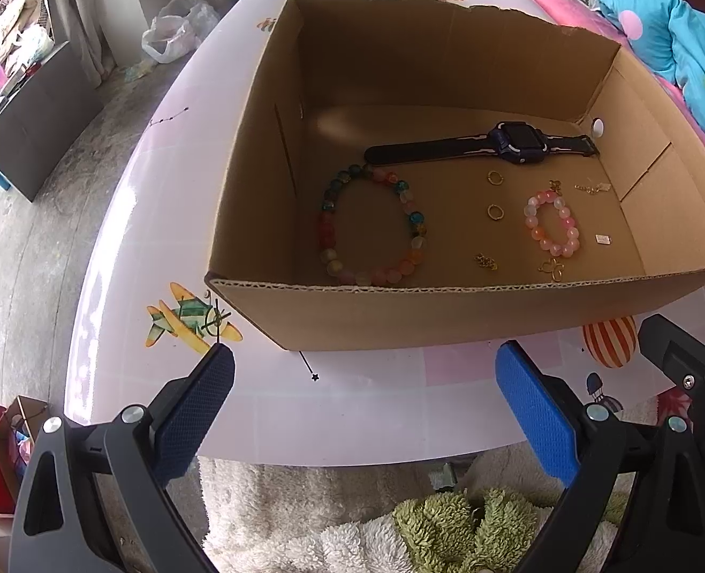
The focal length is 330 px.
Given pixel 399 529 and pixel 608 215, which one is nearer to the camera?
pixel 399 529

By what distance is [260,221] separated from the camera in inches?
5.30

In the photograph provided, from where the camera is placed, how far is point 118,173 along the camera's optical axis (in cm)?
84.4

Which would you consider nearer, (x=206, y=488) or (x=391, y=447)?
(x=391, y=447)

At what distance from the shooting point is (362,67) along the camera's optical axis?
0.736 ft

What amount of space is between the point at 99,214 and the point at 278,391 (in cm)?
100.4

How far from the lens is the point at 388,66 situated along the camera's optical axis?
0.223 metres

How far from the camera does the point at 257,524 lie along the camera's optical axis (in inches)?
7.35

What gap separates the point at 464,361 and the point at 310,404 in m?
0.094

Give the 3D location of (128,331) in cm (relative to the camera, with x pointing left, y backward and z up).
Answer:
(15.6, -19.1, -3.5)

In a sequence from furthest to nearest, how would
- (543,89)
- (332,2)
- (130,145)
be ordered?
1. (130,145)
2. (543,89)
3. (332,2)

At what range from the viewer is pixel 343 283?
20.3 cm

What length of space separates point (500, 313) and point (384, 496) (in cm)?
18.9

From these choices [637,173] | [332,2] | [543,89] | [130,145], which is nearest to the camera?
[332,2]

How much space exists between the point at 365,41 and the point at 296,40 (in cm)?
5.5

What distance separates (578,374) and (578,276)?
0.240ft

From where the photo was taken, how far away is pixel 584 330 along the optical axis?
7.46 inches

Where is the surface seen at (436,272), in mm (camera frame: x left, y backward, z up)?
(-53, -206, 8)

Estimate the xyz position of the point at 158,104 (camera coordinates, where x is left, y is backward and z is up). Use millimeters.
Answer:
(761, -962, 676)

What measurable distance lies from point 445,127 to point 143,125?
1169 millimetres

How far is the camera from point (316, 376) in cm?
18.6

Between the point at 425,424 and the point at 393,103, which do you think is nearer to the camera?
the point at 425,424

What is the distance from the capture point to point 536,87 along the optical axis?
0.228 meters
